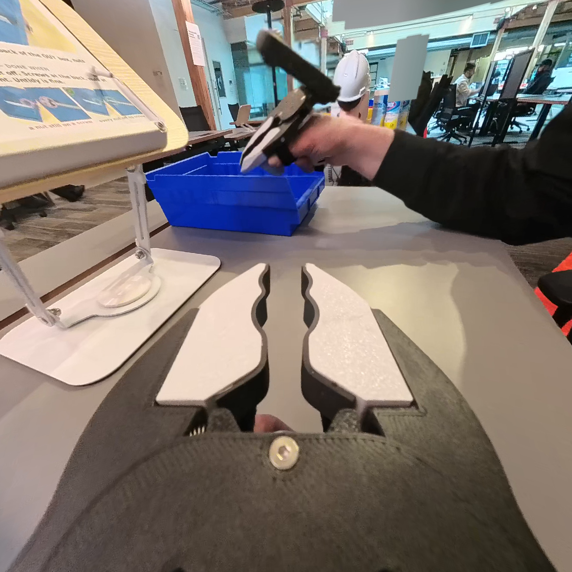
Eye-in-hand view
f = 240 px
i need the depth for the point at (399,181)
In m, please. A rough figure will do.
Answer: 0.37
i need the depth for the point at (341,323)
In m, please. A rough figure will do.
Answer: 0.09
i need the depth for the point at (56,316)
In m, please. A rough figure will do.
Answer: 0.26
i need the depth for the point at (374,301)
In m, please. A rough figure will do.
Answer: 0.28
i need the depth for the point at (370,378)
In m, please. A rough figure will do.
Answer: 0.07
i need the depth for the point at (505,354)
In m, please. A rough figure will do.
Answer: 0.21
